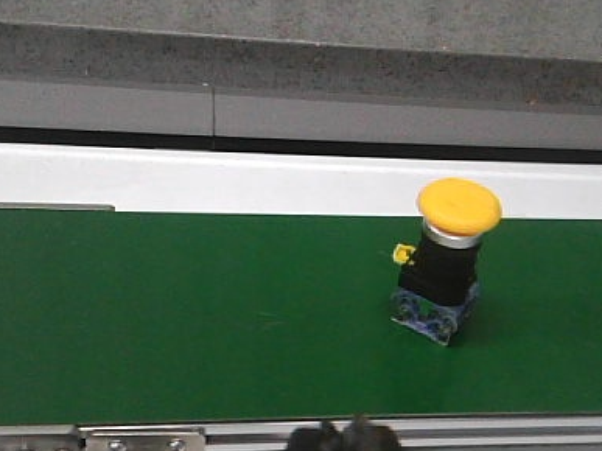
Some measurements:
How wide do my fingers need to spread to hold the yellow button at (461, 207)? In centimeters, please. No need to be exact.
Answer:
Around 4 centimeters, I'd say.
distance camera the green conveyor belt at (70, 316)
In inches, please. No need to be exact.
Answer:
It's about 14 inches away.
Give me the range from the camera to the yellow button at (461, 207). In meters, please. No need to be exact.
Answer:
That's 0.34 meters.
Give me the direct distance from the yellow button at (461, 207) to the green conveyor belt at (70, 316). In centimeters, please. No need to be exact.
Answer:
Just about 19 centimeters.
